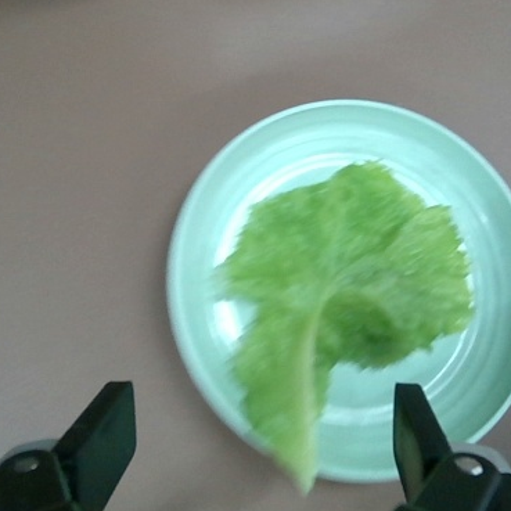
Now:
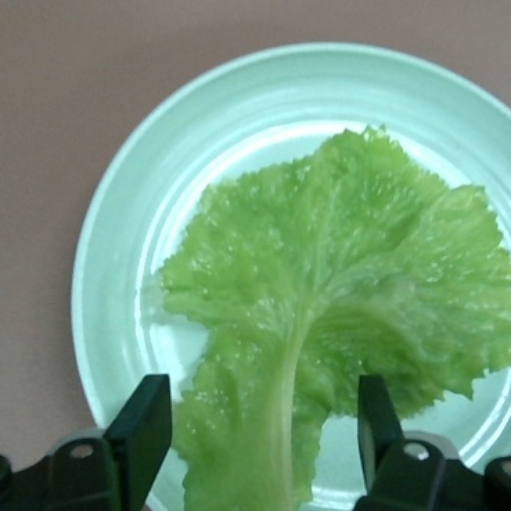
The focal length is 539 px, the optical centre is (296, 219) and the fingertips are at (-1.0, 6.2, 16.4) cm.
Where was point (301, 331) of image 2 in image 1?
[318, 307]
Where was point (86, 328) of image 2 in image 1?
[179, 304]
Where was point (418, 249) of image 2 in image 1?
[400, 252]
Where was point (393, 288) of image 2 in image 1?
[381, 279]
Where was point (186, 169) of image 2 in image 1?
[239, 191]
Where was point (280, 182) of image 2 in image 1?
[305, 200]
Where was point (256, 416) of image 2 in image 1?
[289, 362]
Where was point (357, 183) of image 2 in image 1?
[359, 203]
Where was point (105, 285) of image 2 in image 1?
[188, 275]
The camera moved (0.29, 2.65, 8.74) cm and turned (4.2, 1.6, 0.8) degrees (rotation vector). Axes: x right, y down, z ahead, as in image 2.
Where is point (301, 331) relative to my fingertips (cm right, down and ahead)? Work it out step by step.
Match in image 1: (318, 307)
Lens distortion: small
With the camera's turn undone = (318, 307) rotated by (-4.2, -1.6, -0.8) degrees = (305, 348)
Shift in y = 348 − 331 = 17 px
Pixels from centre = 348 − 219 = 129 px
Depth = (focal length × move down − pixels from centre × move ahead) ÷ shift = (539 × 2.65 − 129 × 8.74) ÷ 17 = (1428.35 − 1127.46) ÷ 17 = 300.89 ÷ 17 = 17.7 cm
Right of the camera = (x − centre x) × depth ÷ focal length = (301 − 296) × 17.7 ÷ 539 = 0.2 cm
Down from the camera = (y − centre y) × depth ÷ focal length = (331 − 219) × 17.7 ÷ 539 = 3.7 cm
From the fingertips = (right, down, depth) − fingertips = (0.2, 3.7, 17.7) − (-1.0, 6.2, 16.4) = (1.2, -2.5, 1.3) cm
If I closed now, would that point be between the fingertips? no
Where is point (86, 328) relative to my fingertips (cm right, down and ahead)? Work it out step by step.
Match in image 1: (179, 304)
Lens distortion: small
With the camera's turn undone = (179, 304) rotated by (-4.2, -1.6, -0.8) degrees = (163, 348)
Shift in x = 163 − 86 = 77 px
Pixels from centre = 163 − 296 = -133 px
Depth = (focal length × move right − pixels from centre × move ahead) ÷ shift = (539 × 0.29 − (-133) × 8.74) ÷ 77 = (156.31 − (-1162.42)) ÷ 77 = 1318.73 ÷ 77 = 17.1 cm
Right of the camera = (x − centre x) × depth ÷ focal length = (86 − 296) × 17.1 ÷ 539 = -6.7 cm
Down from the camera = (y − centre y) × depth ÷ focal length = (328 − 219) × 17.1 ÷ 539 = 3.5 cm
From the fingertips = (right, down, depth) − fingertips = (-6.7, 3.5, 17.1) − (-1.0, 6.2, 16.4) = (-5.7, -2.7, 0.7) cm
If I closed now, would that point be between the fingertips? no
